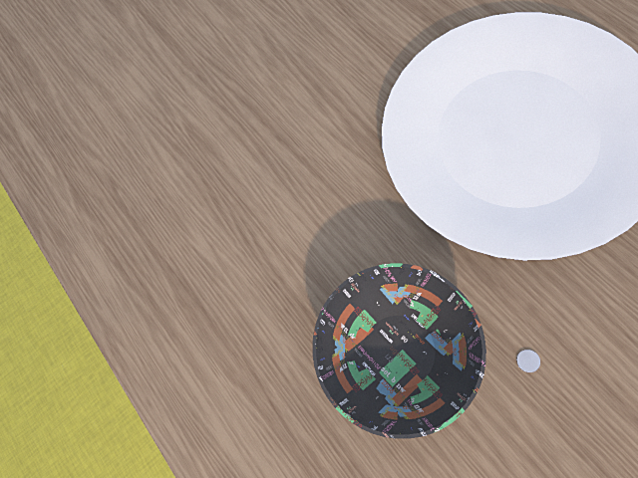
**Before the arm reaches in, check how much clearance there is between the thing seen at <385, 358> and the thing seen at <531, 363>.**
49 mm

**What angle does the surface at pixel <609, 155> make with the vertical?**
72 deg

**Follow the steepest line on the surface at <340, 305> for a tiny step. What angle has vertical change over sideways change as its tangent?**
66 deg

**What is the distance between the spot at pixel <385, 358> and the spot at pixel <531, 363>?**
119 mm

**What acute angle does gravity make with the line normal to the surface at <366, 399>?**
54 deg

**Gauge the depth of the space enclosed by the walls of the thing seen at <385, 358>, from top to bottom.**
53 mm

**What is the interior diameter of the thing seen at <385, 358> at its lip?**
124 mm

